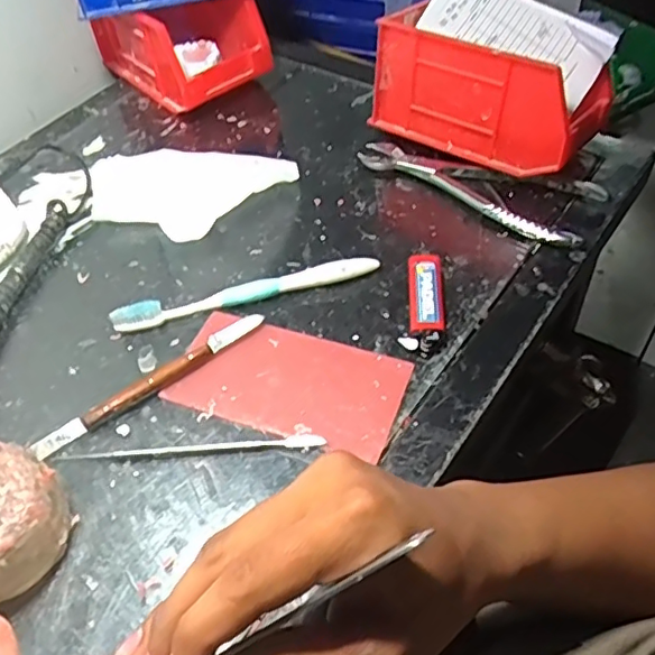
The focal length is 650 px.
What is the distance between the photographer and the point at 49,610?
333mm

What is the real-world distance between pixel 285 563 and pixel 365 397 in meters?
0.183

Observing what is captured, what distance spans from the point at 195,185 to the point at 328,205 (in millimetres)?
104

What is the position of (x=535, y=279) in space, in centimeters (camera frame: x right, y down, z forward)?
(14.5, -3.3, 45.4)

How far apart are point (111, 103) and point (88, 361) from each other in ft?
1.045

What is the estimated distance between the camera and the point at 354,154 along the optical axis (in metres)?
0.554

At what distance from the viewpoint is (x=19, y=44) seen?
1.973 ft

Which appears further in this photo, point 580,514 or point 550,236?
point 550,236

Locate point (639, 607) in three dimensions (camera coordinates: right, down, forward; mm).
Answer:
(163, 146, 342)

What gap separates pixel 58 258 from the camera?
50.2 centimetres

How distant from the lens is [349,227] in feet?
1.635

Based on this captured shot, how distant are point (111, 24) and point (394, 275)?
39.2 centimetres

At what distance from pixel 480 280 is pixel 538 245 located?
5.9 cm

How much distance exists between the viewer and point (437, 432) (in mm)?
384

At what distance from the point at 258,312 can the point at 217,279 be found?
4.8cm

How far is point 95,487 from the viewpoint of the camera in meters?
0.375

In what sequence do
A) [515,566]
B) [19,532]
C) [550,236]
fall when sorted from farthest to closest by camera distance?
[550,236] → [19,532] → [515,566]

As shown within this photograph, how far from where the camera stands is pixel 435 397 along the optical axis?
401 mm

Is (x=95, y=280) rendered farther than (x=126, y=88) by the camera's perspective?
No

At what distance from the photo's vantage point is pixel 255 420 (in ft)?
1.300

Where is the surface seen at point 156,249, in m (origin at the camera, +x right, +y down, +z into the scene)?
(-0.131, -0.060, 0.499)

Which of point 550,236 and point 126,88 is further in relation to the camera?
point 126,88

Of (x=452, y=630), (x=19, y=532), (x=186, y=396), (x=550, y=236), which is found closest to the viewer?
(x=452, y=630)
